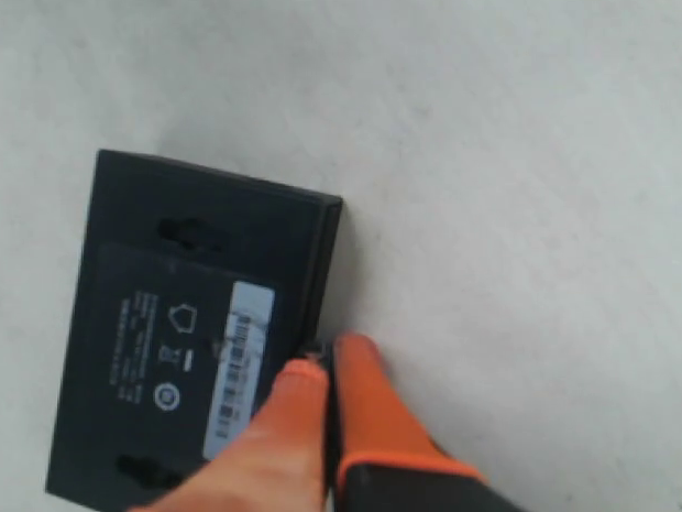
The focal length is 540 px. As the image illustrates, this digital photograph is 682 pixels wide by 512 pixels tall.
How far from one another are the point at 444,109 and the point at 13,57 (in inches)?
4.57

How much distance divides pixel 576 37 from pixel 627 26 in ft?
0.03

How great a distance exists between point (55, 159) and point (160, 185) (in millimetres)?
51

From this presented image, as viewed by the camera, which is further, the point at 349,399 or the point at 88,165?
the point at 88,165

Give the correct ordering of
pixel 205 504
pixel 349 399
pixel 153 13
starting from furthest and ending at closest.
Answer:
pixel 153 13
pixel 349 399
pixel 205 504

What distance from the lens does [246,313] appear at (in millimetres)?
114

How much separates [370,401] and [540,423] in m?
0.06

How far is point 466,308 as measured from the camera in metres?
0.13

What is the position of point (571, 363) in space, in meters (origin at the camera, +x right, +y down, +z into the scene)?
(0.053, 0.025, 0.128)

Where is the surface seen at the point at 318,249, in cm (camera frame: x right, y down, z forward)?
(-0.5, -0.1, 11.3)

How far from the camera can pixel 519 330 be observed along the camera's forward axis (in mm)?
129

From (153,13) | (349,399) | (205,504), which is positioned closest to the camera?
(205,504)

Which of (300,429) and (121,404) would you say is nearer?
(300,429)

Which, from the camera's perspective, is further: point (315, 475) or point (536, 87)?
point (536, 87)

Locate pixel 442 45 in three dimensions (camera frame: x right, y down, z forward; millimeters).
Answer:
(24, -49, 125)

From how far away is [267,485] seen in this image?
0.217 ft

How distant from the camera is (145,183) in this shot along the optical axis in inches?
4.57

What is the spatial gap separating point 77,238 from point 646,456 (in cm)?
15.1

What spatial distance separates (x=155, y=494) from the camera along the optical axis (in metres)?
0.12

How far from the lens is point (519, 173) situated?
0.410 ft

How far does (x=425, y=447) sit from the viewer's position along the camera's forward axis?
78 millimetres

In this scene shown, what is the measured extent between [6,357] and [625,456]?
16.3 centimetres

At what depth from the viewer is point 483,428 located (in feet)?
0.44
